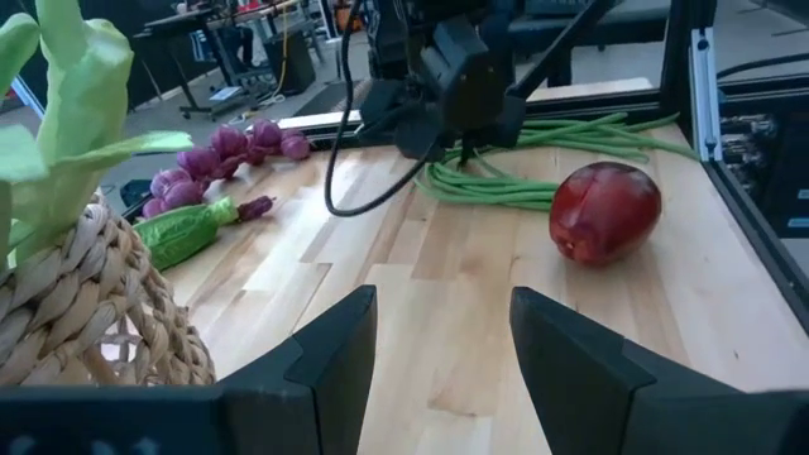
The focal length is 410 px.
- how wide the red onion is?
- ~88 mm
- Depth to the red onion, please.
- ~304 mm
